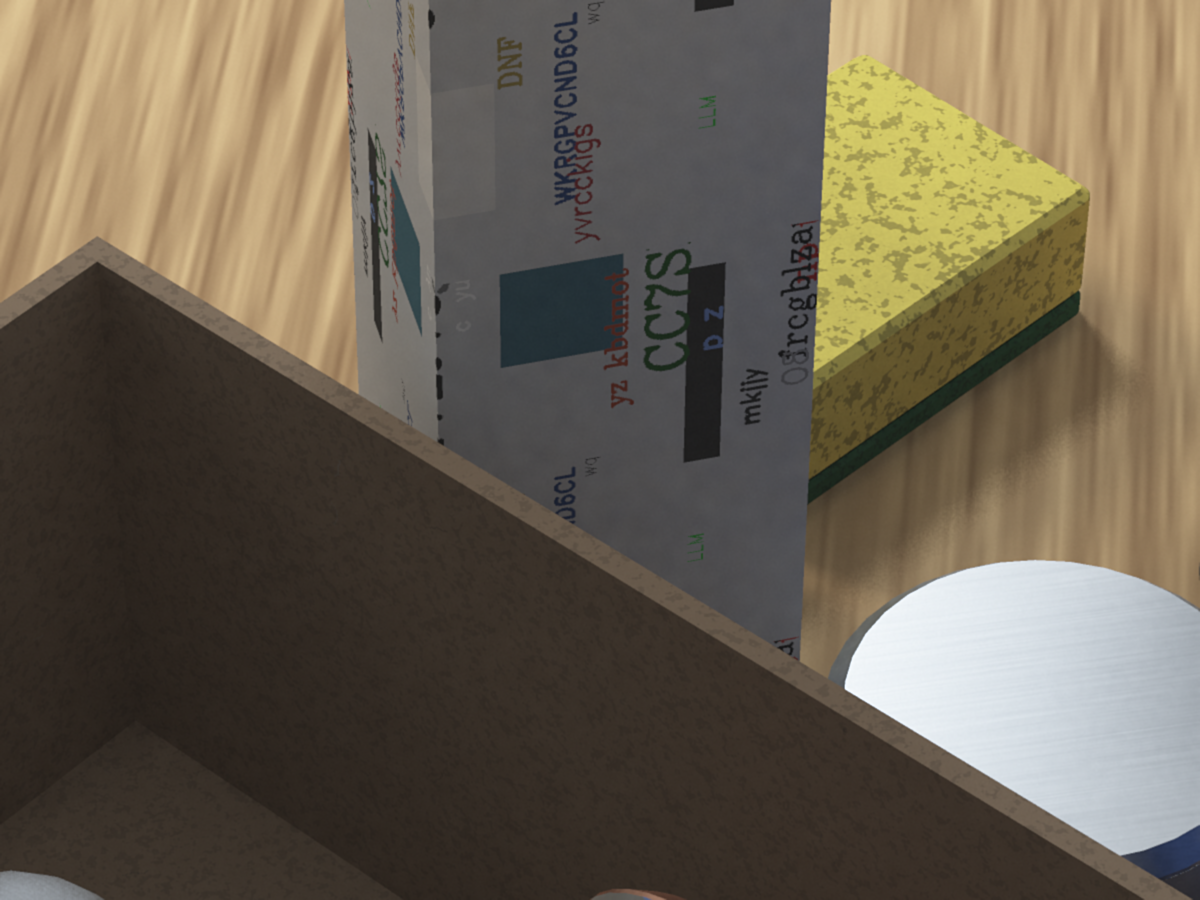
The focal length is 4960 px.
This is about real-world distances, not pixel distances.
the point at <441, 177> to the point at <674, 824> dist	118 mm
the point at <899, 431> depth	1017 mm
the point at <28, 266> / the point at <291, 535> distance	197 mm
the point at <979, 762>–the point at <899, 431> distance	127 mm
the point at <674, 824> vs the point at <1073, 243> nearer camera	The point at <674, 824>
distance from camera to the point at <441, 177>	824 mm
